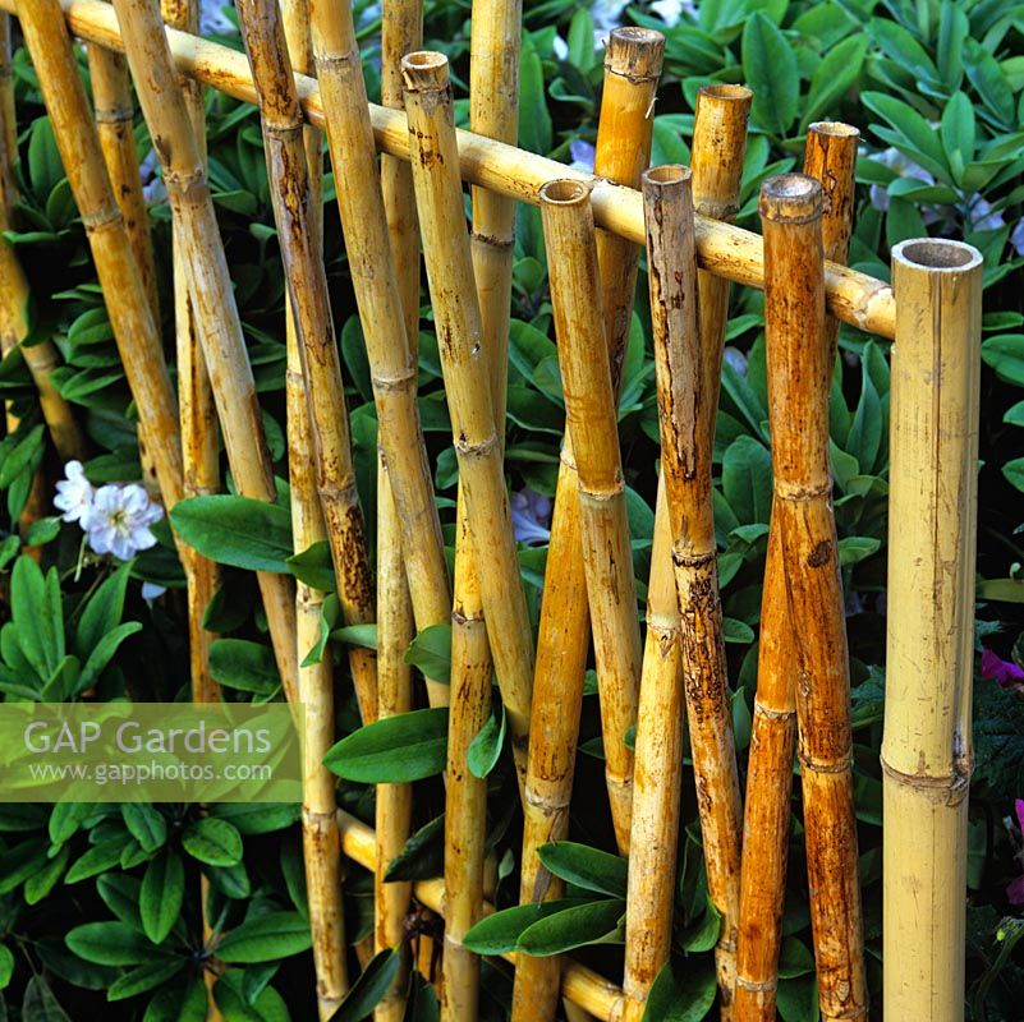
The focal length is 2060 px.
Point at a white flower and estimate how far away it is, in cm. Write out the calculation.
Location: (122, 520)
Endpoints: (106, 552), (139, 486)
Size in the image = sqrt((139 - 106)^2 + (552 - 486)^2) = 74 px
Actual size ≈ 6.1 cm
Depth = focal length * actual size / size in the image = 2060 * 6.1 / 74 = 169.8 cm
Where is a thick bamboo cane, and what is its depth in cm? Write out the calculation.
Location: (566, 526)
Endpoints: (528, 1017), (636, 36)
Size in the image = sqrt((636 - 528)^2 + (1017 - 36)^2) = 987 px
Actual size ≈ 63.9 cm
Depth = focal length * actual size / size in the image = 2060 * 63.9 / 987 = 133.4 cm
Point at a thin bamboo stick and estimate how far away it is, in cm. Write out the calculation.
Location: (468, 385)
Endpoints: (422, 53), (524, 773)
Size in the image = sqrt((524 - 422)^2 + (773 - 53)^2) = 727 px
Actual size ≈ 45.2 cm
Depth = focal length * actual size / size in the image = 2060 * 45.2 / 727 = 128.1 cm
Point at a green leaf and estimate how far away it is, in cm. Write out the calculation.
Location: (513, 925)
Endpoints: (465, 945), (583, 898)
Size in the image = sqrt((583 - 465)^2 + (945 - 898)^2) = 127 px
Actual size ≈ 8.7 cm
Depth = focal length * actual size / size in the image = 2060 * 8.7 / 127 = 141.1 cm
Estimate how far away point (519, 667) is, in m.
1.398
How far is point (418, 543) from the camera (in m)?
1.404
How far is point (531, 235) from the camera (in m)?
1.638
